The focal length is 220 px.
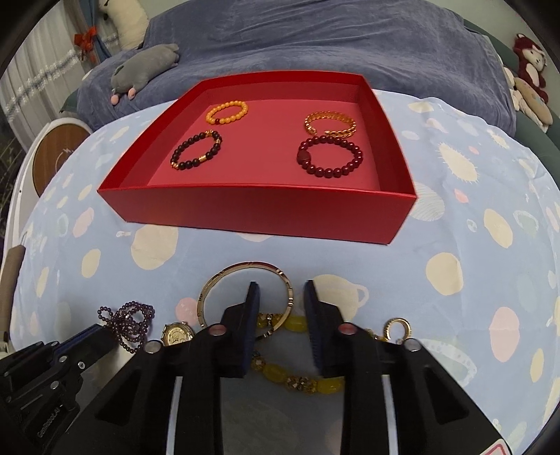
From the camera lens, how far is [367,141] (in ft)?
0.671

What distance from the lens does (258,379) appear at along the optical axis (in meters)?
0.103

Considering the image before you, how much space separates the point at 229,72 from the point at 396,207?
83.9 centimetres

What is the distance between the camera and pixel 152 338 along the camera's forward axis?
119 mm

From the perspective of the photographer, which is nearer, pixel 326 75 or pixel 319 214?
pixel 319 214

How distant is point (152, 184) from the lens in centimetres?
20.1

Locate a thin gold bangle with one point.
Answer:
(245, 291)

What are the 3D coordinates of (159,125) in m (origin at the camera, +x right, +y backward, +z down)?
(-0.143, -0.200, -0.129)

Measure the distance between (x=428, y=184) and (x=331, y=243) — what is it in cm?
12.0

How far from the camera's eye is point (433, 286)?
119mm

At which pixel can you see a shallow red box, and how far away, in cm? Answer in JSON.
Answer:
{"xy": [259, 207], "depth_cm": 12.7}

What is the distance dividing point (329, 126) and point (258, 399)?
0.861 feet

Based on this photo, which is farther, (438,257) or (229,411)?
(438,257)

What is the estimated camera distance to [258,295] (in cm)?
12.1

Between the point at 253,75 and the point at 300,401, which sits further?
the point at 253,75

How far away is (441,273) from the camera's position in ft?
0.401

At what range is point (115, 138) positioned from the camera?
0.318 m

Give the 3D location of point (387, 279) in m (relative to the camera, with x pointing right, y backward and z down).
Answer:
(0.069, -0.127, 0.028)

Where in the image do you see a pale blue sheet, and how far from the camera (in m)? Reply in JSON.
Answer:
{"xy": [455, 196], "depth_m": 0.157}
